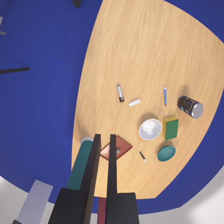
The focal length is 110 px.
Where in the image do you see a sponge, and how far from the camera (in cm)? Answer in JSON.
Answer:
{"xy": [170, 128], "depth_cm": 45.0}

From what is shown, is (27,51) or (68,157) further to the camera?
(68,157)

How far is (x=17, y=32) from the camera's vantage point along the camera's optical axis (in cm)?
95.1

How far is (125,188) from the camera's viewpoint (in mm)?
679

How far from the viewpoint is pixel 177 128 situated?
45.1cm

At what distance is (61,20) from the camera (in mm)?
986

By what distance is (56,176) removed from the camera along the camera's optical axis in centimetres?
199.5

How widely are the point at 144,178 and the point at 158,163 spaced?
16.4cm

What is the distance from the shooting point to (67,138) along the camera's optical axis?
159.7cm

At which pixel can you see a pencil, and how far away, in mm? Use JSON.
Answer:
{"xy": [165, 96], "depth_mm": 428}

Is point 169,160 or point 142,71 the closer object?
point 142,71

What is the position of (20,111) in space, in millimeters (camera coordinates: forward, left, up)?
(1428, 1534, 10)

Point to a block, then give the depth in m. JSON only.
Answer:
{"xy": [118, 150], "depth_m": 0.511}

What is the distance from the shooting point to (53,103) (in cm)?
139.4

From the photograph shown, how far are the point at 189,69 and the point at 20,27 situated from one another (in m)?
2.149

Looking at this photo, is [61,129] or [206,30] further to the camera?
[61,129]

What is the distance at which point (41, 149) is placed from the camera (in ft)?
5.606

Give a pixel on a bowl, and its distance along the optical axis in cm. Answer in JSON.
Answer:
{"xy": [150, 129], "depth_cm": 49.0}

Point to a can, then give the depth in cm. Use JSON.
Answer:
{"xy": [190, 106], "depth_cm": 34.7}

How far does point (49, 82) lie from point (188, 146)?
63.98 inches

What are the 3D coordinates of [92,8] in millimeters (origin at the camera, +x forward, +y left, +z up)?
(944, 248, 1296)

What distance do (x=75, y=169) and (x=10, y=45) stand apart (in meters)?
2.092

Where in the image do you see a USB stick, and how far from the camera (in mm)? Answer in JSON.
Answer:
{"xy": [134, 102], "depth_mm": 437}
